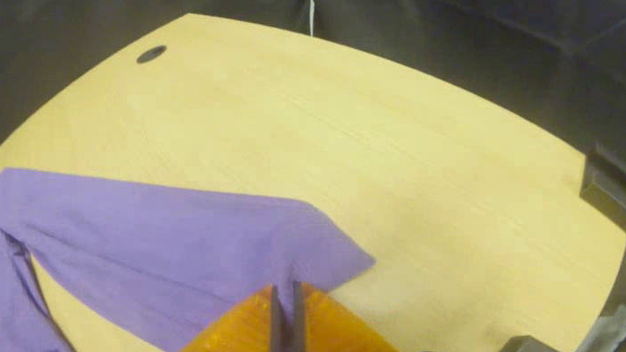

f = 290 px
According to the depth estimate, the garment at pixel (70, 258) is 0.15 meters from the camera.
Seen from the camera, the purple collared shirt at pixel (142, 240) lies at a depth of 0.16 meters.
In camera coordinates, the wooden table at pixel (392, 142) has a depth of 0.19 meters.
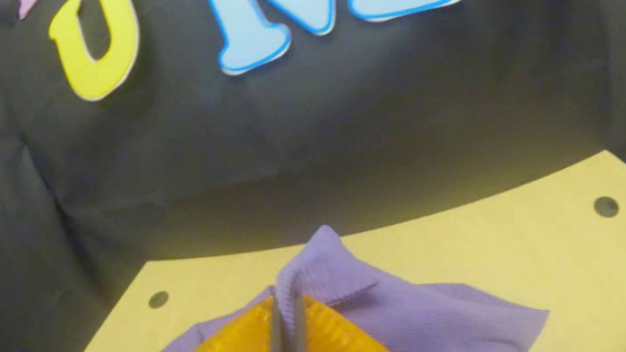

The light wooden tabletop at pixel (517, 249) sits 0.31 meters from the camera.
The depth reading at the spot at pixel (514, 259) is 0.30 meters.
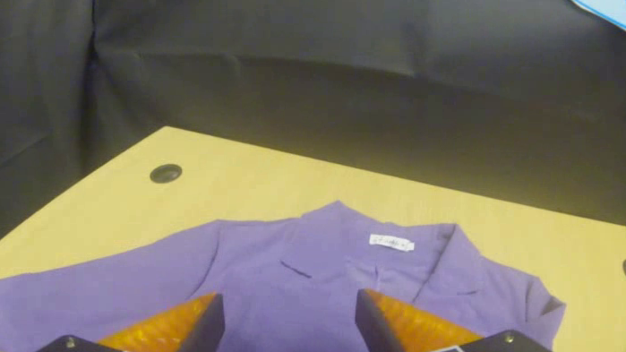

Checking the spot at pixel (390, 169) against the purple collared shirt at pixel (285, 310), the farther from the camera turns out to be the spot at pixel (390, 169).
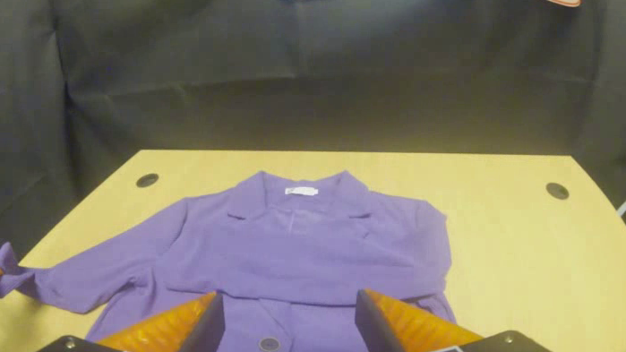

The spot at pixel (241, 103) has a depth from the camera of 0.56 meters.
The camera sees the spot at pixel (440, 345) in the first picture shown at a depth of 0.11 meters.
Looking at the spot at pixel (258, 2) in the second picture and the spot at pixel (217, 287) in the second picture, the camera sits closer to the spot at pixel (258, 2) in the second picture.
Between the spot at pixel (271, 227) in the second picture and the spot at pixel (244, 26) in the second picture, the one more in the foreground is the spot at pixel (244, 26) in the second picture.
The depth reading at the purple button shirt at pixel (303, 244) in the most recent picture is 0.37 meters.
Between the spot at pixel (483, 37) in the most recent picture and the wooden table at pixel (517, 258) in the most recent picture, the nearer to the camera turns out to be the wooden table at pixel (517, 258) in the most recent picture.
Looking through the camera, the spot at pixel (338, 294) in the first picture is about 0.14 meters away.
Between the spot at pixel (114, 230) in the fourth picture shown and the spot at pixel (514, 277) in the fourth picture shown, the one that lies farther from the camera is the spot at pixel (114, 230) in the fourth picture shown.
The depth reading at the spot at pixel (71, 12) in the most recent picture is 0.48 meters.
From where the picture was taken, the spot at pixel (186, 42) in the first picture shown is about 0.35 meters away.
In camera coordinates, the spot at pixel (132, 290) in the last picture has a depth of 0.30 meters.
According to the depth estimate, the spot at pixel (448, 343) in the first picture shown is 0.11 meters from the camera.
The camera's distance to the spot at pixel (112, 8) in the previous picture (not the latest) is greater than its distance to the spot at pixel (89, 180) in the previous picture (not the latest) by 0.06 meters.
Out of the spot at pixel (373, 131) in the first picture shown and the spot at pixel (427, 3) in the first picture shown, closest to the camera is the spot at pixel (373, 131) in the first picture shown.
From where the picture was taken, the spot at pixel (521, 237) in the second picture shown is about 0.32 meters away.
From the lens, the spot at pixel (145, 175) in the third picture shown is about 0.42 meters away.
